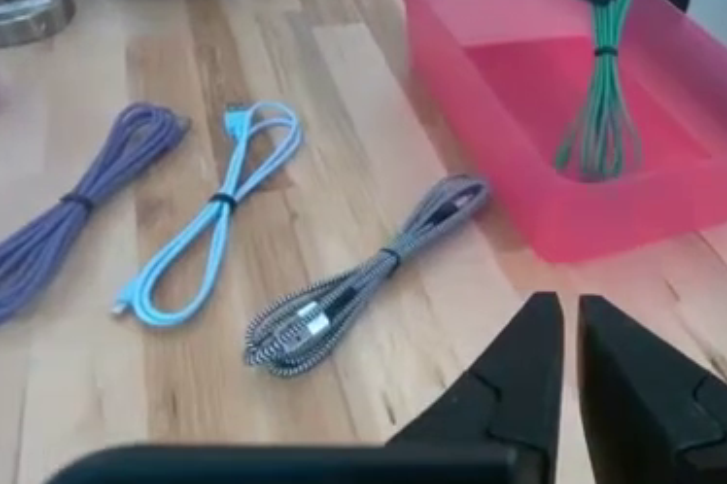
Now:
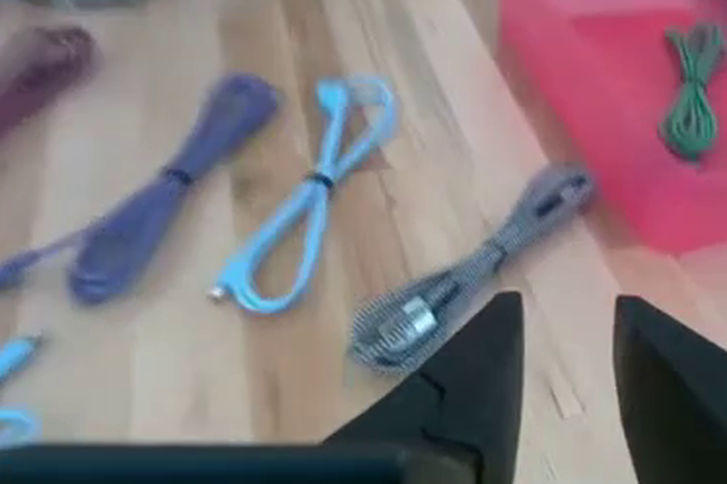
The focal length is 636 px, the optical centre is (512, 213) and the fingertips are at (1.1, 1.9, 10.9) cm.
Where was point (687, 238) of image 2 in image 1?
[575, 239]
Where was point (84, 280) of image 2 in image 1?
out of view
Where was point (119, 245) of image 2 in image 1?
[17, 271]
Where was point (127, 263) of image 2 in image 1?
[24, 287]
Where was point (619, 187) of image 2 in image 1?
[512, 196]
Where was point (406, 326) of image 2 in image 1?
[301, 329]
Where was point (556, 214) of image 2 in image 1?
[450, 222]
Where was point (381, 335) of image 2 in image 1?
[277, 339]
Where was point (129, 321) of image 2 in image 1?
[24, 342]
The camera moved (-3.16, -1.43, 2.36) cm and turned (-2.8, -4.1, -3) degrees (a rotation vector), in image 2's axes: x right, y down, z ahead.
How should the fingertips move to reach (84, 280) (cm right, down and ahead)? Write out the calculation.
Match in image 1: out of view, so can't triangulate
Depth ≈ 26.9 cm
Right of the camera ≈ -18.3 cm
Down from the camera ≈ 2.9 cm
Offset = (right, down, depth) - fingertips = (-18.3, 2.9, 26.9) - (1.1, 1.9, 10.9) = (-19.4, 1.0, 16.0) cm
Between the fingers? no
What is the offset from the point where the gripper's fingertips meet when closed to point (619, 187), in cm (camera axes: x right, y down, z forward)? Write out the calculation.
Match in image 1: (512, 196)
Lens distortion: small
Corrected for the turn = (512, 196) rotated by (2.8, 4.1, 3) degrees = (559, 166)
Disparity in x = 559 - 619 = -60 px
Pixels from centre = 559 - 512 = 47 px
Depth = (focal length * move right - pixels from centre * move ahead) / disparity = (636 * (-3.16) - 47 * 2.36) / (-60) = (-2009.76 - 110.92) / (-60) = -2120.68 / (-60) = 35.3 cm
Right of the camera = (x - centre x) * depth / focal length = (619 - 512) * 35.3 / 636 = 5.9 cm
Down from the camera = (y - centre y) * depth / focal length = (187 - 213) * 35.3 / 636 = -1.4 cm
Offset = (right, down, depth) - fingertips = (5.9, -1.4, 35.3) - (1.1, 1.9, 10.9) = (4.8, -3.3, 24.4) cm
Between the fingers? no
